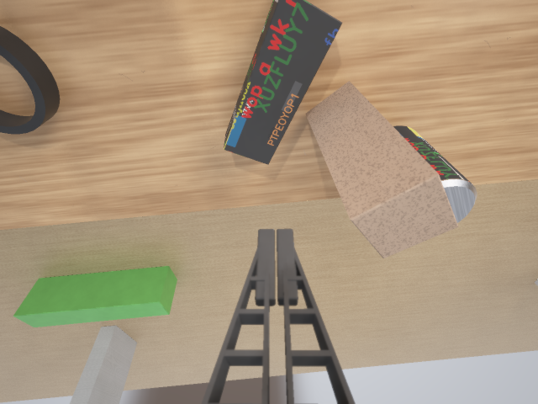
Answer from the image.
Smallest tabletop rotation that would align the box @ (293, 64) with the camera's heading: 28 deg
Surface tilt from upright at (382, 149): 0 deg
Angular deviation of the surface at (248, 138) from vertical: 90 deg
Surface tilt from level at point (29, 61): 90 deg
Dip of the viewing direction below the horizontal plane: 47 deg
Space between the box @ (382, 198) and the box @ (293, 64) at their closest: 2 centimetres
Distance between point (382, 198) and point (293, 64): 13 centimetres
